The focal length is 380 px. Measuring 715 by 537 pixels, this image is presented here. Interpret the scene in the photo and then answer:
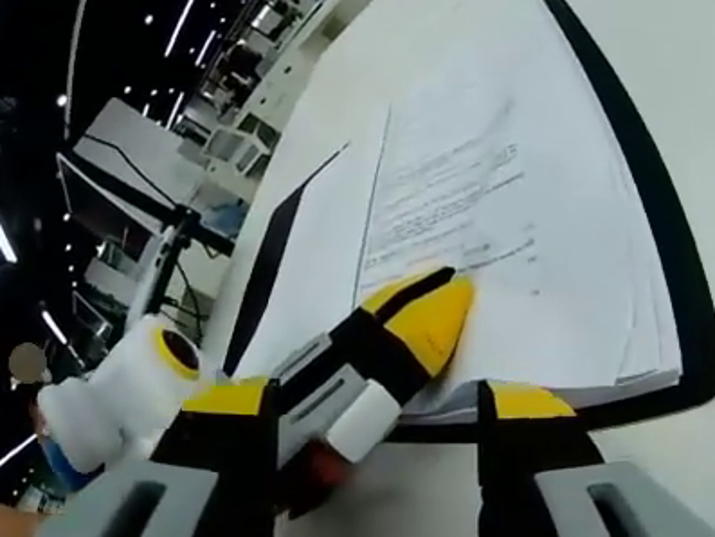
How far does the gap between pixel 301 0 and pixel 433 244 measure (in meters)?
6.26

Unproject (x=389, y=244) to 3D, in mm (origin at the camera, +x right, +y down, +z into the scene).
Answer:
(22, -16, 252)

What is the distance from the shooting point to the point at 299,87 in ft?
8.31

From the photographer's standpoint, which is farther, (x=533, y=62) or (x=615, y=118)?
(x=533, y=62)

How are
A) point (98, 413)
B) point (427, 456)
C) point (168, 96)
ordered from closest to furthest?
point (98, 413) → point (427, 456) → point (168, 96)

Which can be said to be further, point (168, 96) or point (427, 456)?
point (168, 96)

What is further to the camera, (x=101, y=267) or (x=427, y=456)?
(x=101, y=267)

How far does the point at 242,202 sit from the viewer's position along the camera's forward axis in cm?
412.4

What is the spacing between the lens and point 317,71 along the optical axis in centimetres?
94.5

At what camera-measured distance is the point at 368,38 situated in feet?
2.16

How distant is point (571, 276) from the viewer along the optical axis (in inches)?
5.15

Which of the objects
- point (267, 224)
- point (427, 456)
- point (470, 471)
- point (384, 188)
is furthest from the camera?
point (267, 224)

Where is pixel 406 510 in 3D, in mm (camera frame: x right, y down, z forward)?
(22, 119, 157)

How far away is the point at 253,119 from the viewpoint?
3.17m

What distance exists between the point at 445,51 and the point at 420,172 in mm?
181

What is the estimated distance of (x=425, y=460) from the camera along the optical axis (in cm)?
16.4

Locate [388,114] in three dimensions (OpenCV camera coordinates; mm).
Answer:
(31, -155, 361)

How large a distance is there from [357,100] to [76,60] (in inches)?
155.72

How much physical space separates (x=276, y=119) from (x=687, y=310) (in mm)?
3085

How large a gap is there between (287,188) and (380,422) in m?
0.50

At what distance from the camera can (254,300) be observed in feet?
1.55

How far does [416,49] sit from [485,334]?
0.40 meters

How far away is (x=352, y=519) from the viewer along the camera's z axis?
17.9 cm
